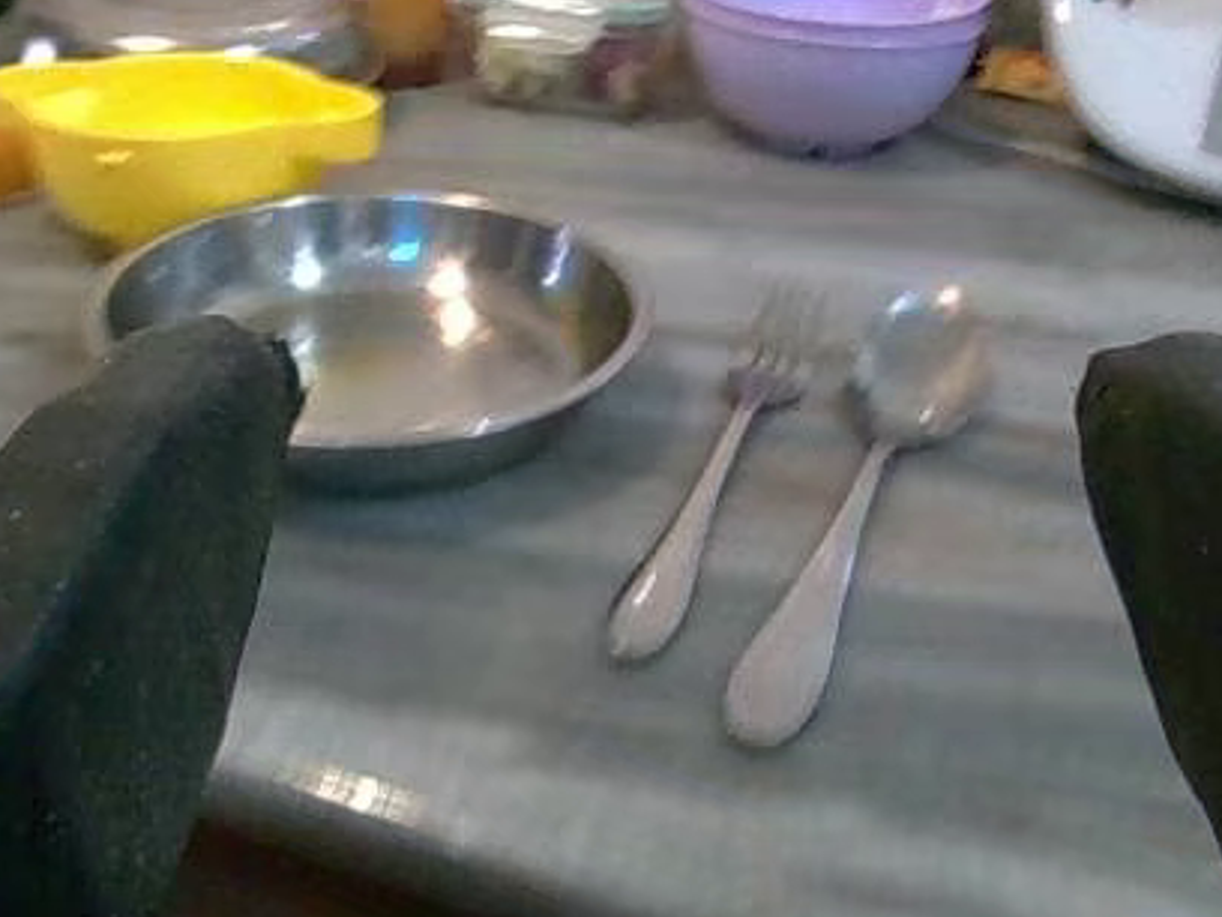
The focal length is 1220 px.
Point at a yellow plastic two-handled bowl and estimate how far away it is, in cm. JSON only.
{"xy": [151, 142], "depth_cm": 39.3}
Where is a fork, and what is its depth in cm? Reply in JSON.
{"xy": [771, 373], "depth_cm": 37.8}
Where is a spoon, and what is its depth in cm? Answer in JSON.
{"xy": [915, 382], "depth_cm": 36.0}
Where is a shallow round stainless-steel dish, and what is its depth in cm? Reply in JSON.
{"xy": [450, 322], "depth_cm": 38.8}
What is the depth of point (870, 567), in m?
0.30
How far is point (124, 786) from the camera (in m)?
0.07
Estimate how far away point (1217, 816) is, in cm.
8.2
